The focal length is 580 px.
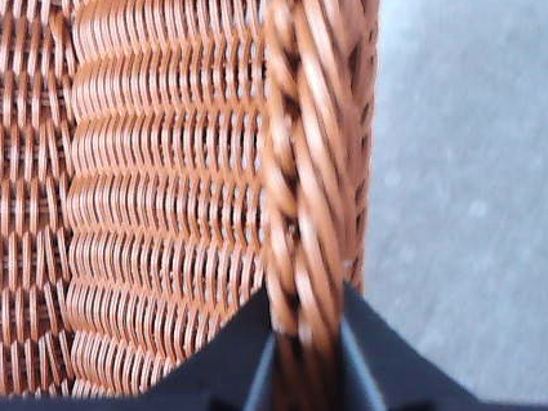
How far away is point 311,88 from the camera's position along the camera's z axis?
10.7 centimetres

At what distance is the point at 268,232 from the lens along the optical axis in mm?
111

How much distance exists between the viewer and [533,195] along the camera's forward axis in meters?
0.36

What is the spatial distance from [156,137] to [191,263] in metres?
0.05

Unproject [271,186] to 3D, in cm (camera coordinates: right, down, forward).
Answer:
(0.0, -0.4, 11.0)

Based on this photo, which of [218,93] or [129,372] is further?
[129,372]

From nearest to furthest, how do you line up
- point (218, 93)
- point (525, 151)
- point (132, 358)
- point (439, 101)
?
point (218, 93)
point (132, 358)
point (525, 151)
point (439, 101)

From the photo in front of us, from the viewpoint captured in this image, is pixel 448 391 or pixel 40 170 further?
pixel 40 170

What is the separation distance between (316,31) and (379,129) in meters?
0.32

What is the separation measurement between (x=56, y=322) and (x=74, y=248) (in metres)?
0.03

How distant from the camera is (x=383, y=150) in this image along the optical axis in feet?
1.35

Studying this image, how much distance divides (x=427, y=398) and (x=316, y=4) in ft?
0.23

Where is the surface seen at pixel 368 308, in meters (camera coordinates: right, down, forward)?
(0.018, 0.020, 0.111)

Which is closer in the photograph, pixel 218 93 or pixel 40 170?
pixel 218 93

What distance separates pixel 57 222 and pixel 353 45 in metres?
0.18

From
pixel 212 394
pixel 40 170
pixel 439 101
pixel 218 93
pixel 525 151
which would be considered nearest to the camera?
pixel 212 394

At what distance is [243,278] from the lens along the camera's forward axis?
0.612ft

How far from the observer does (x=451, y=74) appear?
40.5 centimetres

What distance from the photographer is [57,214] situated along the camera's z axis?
25.8 centimetres

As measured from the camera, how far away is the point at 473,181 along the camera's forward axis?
37.9cm

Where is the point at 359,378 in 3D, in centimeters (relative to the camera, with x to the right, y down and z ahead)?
(1.4, 2.8, 9.4)

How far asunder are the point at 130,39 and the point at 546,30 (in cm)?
29.7

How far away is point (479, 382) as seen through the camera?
1.138ft
